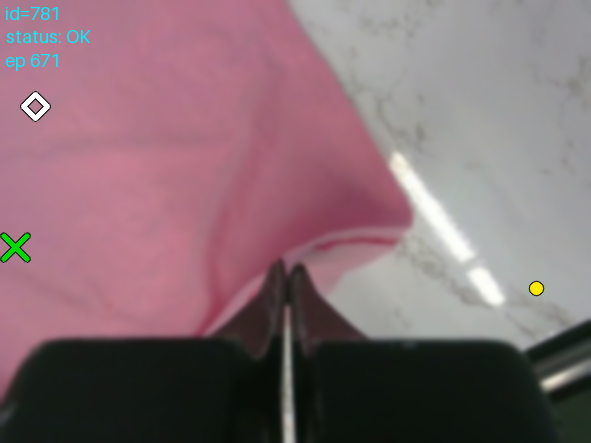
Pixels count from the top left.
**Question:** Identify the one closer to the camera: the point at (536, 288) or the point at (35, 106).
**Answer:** point at (536, 288)

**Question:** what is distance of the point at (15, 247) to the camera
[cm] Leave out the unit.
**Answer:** 32.4

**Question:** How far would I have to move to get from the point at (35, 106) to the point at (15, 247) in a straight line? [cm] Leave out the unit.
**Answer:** 12.9

